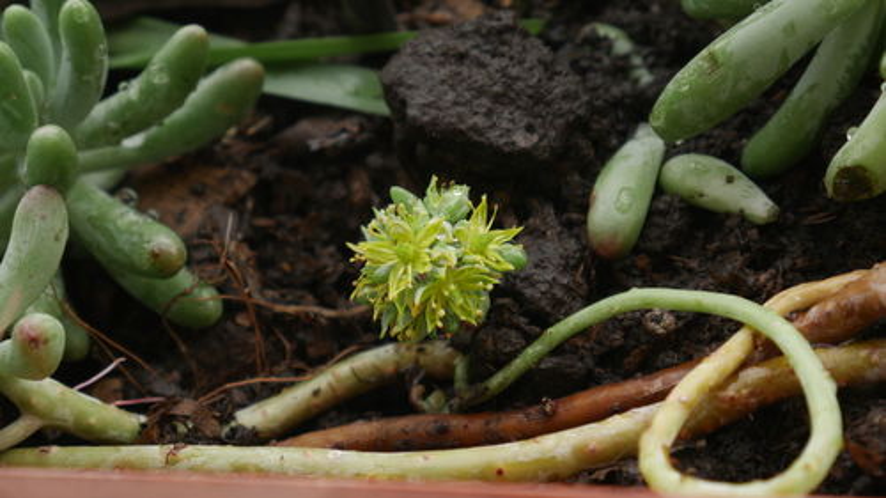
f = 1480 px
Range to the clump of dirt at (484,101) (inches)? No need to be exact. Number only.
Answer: 10
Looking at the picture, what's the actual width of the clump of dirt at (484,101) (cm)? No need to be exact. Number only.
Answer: 3
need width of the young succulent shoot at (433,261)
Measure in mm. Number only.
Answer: 22
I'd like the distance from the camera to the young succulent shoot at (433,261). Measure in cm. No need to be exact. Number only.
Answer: 21
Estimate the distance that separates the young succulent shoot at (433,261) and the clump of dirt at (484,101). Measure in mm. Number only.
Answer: 44
